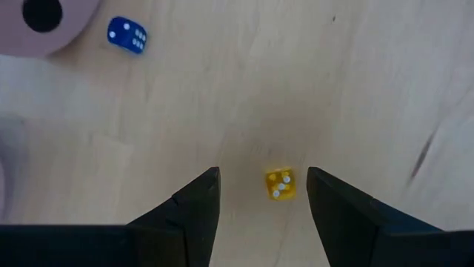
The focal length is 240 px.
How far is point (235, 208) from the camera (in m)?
0.133
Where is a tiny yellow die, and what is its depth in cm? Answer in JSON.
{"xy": [281, 184], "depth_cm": 13.0}
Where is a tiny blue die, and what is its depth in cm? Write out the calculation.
Pixel: (127, 34)
Opposite edges: (121, 48), (132, 22)
Apparent span = sqrt((132 - 121)**2 + (48 - 22)**2) = 28 px
Real span ~ 1.4 cm
Depth = focal length * real span / apparent span = 240 * 1.4 / 28 = 12.0 cm
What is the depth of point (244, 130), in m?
0.131
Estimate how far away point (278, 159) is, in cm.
13.0
